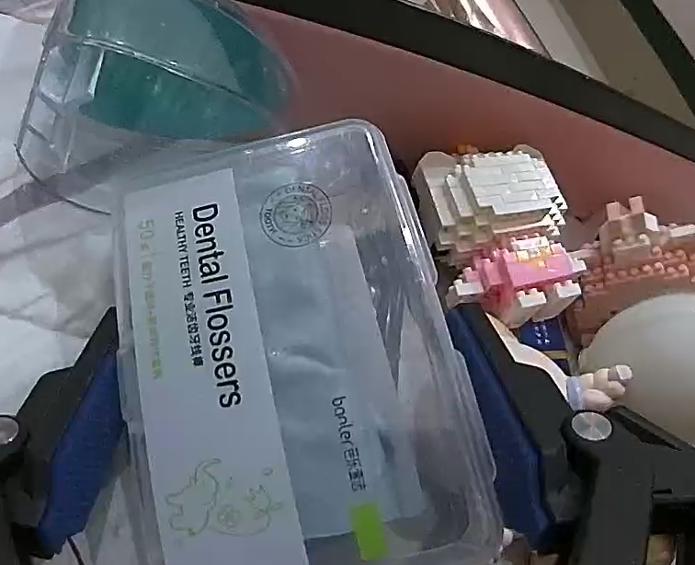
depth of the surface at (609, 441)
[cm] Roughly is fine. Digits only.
8
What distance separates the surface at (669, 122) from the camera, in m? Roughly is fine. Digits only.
0.17
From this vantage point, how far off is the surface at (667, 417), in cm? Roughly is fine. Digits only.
12
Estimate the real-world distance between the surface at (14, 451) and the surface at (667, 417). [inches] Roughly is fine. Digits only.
5
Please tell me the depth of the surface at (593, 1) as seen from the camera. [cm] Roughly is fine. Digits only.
31
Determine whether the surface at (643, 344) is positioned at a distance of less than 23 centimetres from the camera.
Yes
